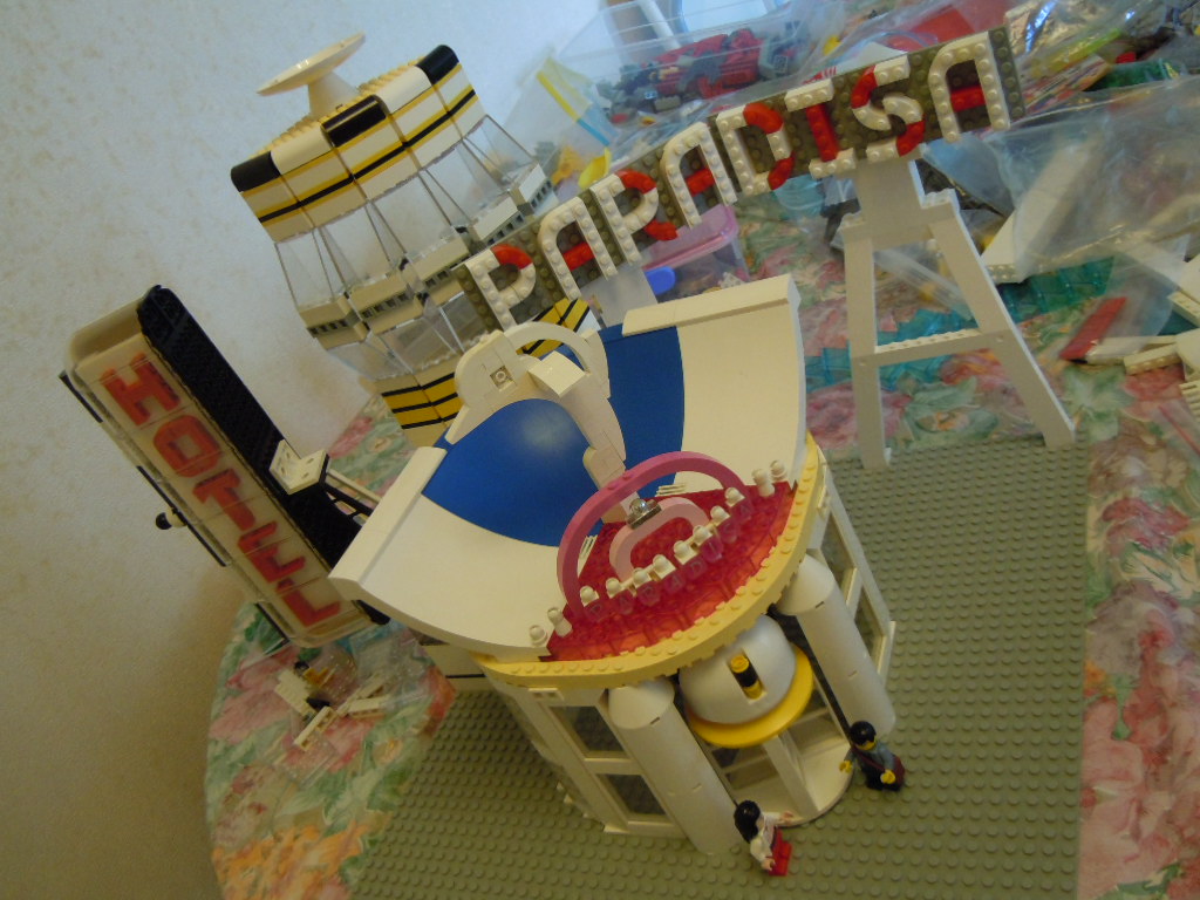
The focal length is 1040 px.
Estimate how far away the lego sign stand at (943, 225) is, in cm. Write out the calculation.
Edge pixels: (888, 159), (888, 465)
Actual size: about 17.7 cm
Size in pixels = 465 - 159 = 306 px
Distance = focal length * actual size / size in pixels = 1040 * 17.7 / 306 = 60.2 cm
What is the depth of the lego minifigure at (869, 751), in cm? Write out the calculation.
Edge pixels: (849, 726), (901, 789)
Actual size: about 3.8 cm
Size in pixels = sqrt((901 - 849)^2 + (789 - 726)^2) = 82 px
Distance = focal length * actual size / size in pixels = 1040 * 3.8 / 82 = 48.2 cm
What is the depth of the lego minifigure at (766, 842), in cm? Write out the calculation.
Edge pixels: (739, 802), (784, 875)
Actual size: about 4.0 cm
Size in pixels = sqrt((784 - 739)^2 + (875 - 802)^2) = 86 px
Distance = focal length * actual size / size in pixels = 1040 * 4.0 / 86 = 48.4 cm
